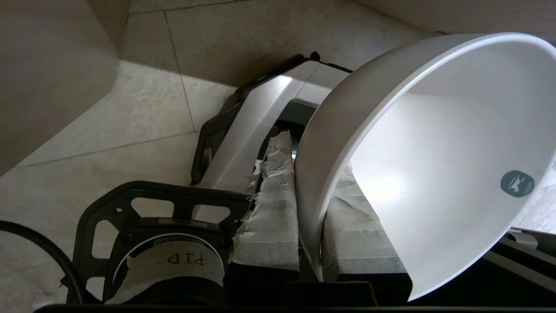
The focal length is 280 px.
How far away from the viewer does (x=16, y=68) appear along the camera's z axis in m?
0.27

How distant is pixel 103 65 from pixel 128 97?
20.6 centimetres

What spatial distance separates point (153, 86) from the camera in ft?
2.54

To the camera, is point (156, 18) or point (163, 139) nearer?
point (156, 18)

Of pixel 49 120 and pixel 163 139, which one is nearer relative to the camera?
pixel 49 120

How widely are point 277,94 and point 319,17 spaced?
0.35 m

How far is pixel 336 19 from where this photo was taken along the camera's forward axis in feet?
2.73

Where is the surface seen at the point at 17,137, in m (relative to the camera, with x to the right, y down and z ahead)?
(-0.282, -0.024, 0.304)

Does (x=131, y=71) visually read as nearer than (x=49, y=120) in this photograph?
No

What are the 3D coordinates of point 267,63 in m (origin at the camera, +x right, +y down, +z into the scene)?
(-0.029, -0.284, 0.831)

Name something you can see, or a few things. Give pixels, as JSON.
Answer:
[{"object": "white bowl", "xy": [434, 143]}]

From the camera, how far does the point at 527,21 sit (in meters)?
0.55

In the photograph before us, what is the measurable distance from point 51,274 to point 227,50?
36.86 inches

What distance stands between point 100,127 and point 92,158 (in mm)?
100

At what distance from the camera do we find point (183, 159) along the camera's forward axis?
88.2cm

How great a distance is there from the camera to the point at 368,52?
35.47 inches

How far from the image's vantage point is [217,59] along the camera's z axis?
79.0cm

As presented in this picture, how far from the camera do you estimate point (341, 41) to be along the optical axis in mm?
861
